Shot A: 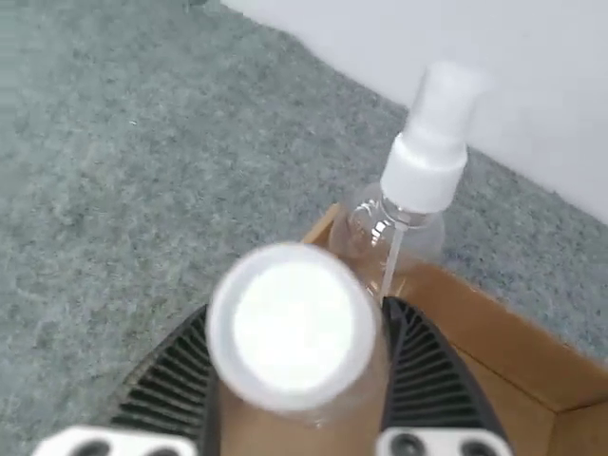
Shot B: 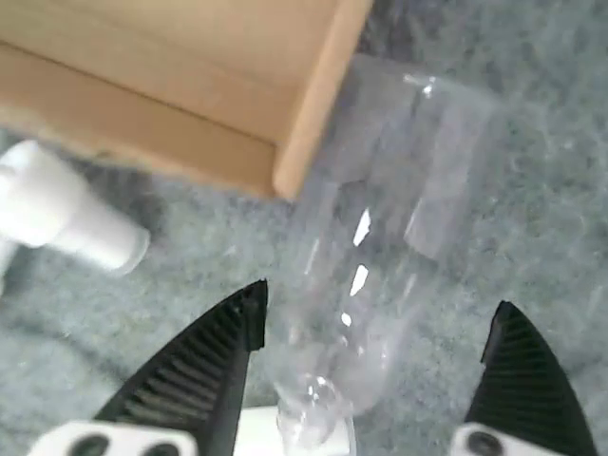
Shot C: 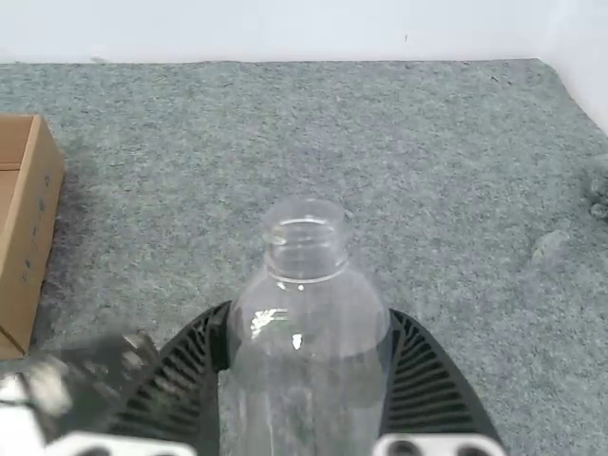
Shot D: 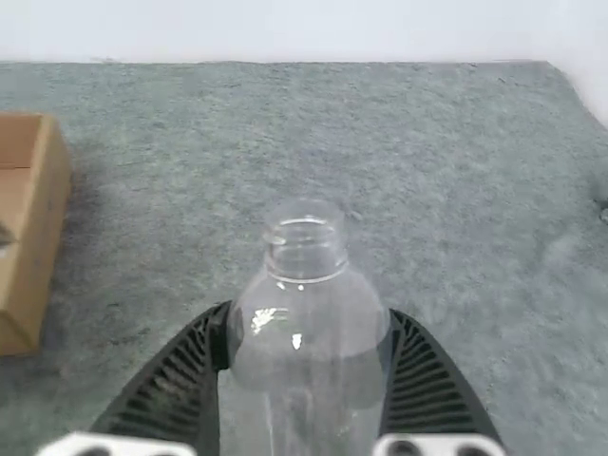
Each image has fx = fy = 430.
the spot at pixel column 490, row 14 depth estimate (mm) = 498
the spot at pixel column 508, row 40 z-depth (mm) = 534
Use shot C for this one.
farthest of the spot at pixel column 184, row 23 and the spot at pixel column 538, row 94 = spot at pixel column 538, row 94
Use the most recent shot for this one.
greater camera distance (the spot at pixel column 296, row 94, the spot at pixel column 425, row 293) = spot at pixel column 296, row 94
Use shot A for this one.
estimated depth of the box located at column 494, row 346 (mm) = 209
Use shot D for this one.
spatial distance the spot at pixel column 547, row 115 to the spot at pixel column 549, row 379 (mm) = 330
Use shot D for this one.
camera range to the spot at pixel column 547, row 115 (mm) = 496
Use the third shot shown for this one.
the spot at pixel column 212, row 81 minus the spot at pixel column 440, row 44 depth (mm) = -82
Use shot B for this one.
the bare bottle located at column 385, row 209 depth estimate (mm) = 140
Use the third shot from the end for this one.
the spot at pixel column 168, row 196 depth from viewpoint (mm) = 138
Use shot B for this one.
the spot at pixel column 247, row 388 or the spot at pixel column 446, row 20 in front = spot at pixel column 446, row 20
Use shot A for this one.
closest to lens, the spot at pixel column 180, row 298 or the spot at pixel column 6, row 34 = spot at pixel column 180, row 298
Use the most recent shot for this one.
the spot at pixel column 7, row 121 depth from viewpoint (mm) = 296
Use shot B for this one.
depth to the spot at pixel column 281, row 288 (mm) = 146
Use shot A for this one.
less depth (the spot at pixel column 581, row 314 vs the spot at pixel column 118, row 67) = spot at pixel column 581, row 314
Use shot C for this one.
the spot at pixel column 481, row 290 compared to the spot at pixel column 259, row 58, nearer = spot at pixel column 481, row 290
